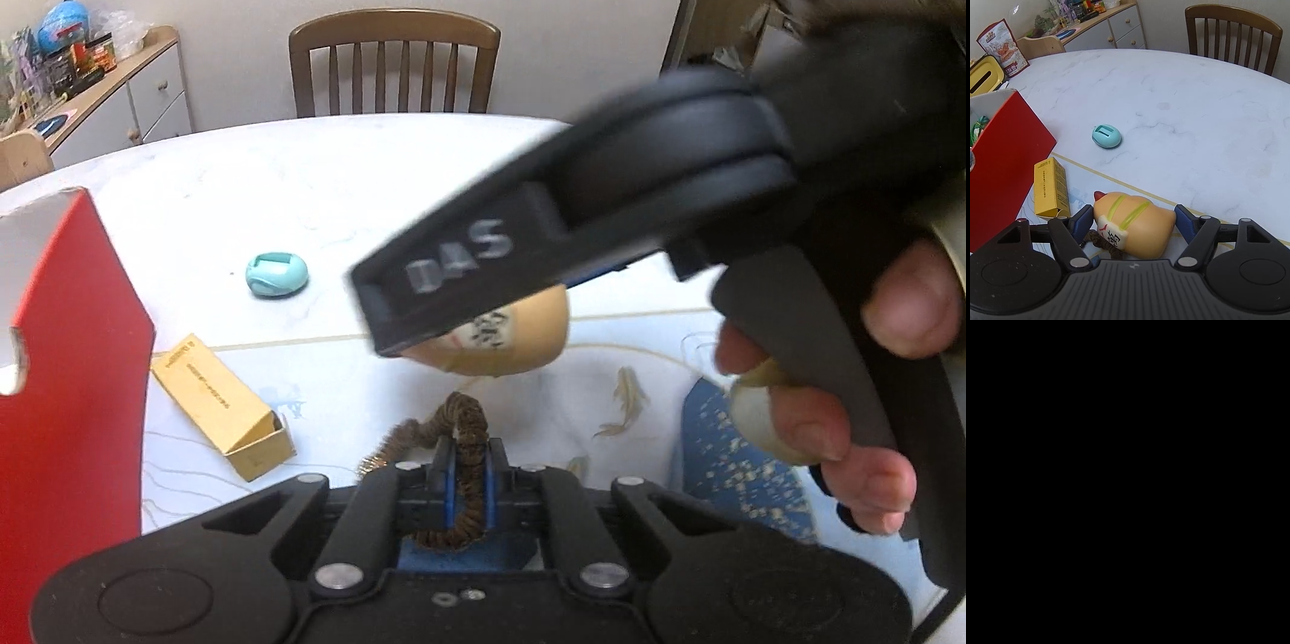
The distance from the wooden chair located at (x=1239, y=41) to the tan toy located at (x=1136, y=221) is 0.93 m.
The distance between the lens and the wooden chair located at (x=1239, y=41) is 0.62 m.
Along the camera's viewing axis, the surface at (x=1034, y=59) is 0.57 m out.
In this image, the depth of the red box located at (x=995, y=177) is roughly 0.18 m.
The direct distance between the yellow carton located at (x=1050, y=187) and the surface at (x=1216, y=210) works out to 0.18 m.
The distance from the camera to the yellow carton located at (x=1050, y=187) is 0.19 m.
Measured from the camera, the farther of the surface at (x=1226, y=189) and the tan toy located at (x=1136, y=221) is the surface at (x=1226, y=189).
